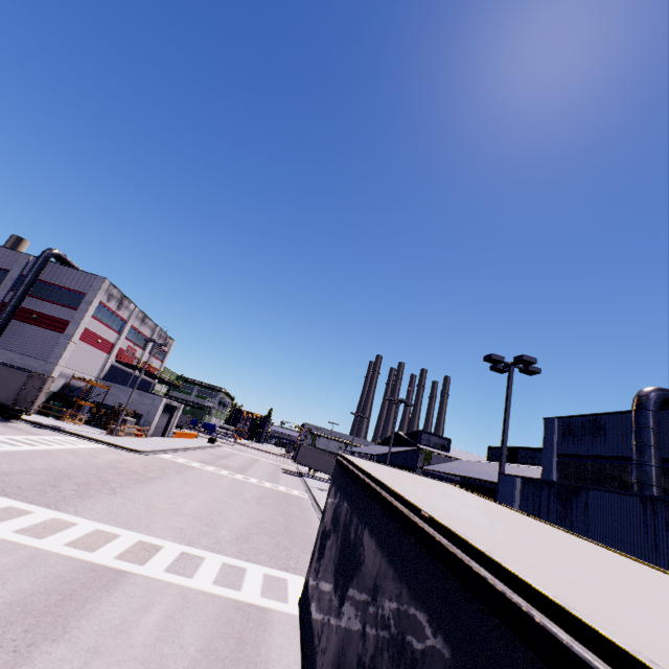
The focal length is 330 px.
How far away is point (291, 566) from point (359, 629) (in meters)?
11.2

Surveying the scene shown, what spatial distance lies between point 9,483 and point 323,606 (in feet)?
48.2

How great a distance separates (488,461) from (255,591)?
41.2m

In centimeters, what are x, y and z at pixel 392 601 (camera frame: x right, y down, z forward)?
(47, 215, 269)

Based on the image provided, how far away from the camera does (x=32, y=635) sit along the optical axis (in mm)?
5785

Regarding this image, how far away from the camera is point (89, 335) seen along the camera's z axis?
120ft

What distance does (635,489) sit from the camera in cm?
1494

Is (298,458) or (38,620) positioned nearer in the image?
(38,620)

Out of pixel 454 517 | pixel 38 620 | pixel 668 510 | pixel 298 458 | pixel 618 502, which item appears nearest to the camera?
pixel 454 517

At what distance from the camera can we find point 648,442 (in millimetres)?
15133

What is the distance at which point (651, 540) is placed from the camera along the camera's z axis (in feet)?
25.5

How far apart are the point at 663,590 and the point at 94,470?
74.8 ft

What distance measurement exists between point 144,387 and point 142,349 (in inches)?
313

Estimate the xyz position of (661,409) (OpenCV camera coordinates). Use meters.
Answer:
(15.50, 3.55, 15.87)

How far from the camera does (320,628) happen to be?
14.7 feet

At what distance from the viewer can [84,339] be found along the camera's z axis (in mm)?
36094

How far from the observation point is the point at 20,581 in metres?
7.11

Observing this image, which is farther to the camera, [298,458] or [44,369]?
[298,458]

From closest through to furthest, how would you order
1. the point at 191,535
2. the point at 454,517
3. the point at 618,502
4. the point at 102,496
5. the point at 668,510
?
1. the point at 454,517
2. the point at 668,510
3. the point at 618,502
4. the point at 191,535
5. the point at 102,496

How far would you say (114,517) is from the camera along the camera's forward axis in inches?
482

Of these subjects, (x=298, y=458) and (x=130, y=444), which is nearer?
(x=130, y=444)

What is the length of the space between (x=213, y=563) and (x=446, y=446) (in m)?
44.1

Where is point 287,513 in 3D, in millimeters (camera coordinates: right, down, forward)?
(-2988, 11514, 21484)
